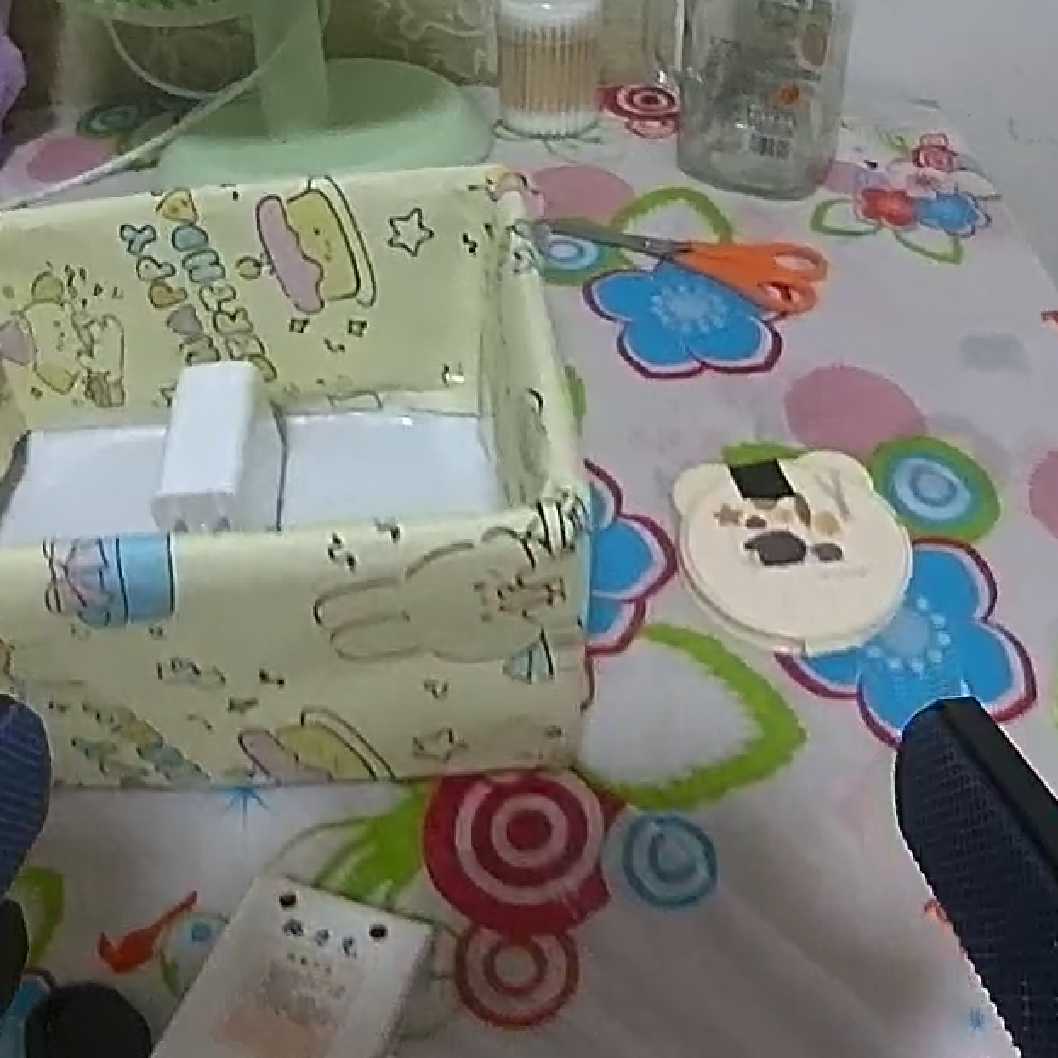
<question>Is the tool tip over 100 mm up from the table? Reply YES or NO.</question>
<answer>YES</answer>
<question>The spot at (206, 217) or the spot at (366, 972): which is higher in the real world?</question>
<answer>spot at (206, 217)</answer>
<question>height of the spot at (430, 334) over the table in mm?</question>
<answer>43</answer>
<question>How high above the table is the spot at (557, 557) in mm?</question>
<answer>90</answer>
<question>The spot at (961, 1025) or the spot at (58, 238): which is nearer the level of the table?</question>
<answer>spot at (961, 1025)</answer>
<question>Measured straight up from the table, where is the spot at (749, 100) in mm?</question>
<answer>53</answer>
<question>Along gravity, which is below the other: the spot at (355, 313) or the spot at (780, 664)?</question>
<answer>spot at (780, 664)</answer>
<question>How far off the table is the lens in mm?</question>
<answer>248</answer>
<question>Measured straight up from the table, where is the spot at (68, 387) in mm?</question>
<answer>33</answer>
